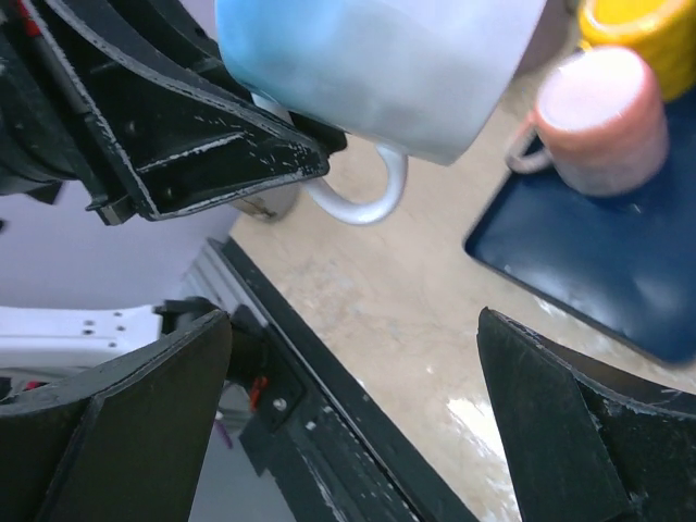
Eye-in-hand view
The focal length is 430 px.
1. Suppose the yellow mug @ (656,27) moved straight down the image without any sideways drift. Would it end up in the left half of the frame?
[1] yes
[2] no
2
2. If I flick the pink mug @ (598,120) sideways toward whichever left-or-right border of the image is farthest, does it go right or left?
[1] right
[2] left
2
